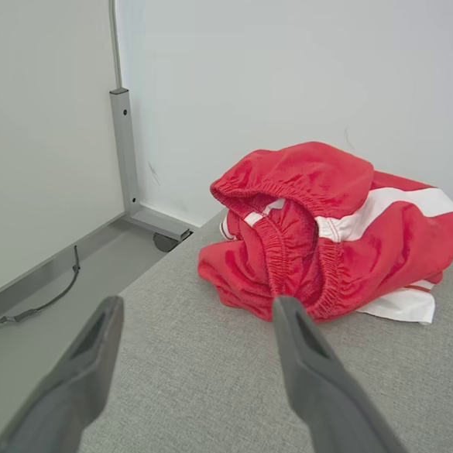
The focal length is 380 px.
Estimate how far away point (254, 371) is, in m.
0.284
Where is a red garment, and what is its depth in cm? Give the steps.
Position in the image: (344, 233)
Opposite edges: (225, 205), (434, 284)
Apparent size = √((434 − 225)² + (284 − 205)²) = 223 px
Actual size ≈ 19.2 cm
Depth = focal length × actual size ÷ apparent size = 380 × 19.2 ÷ 223 = 32.7 cm
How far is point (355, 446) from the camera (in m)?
0.071
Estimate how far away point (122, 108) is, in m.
0.805
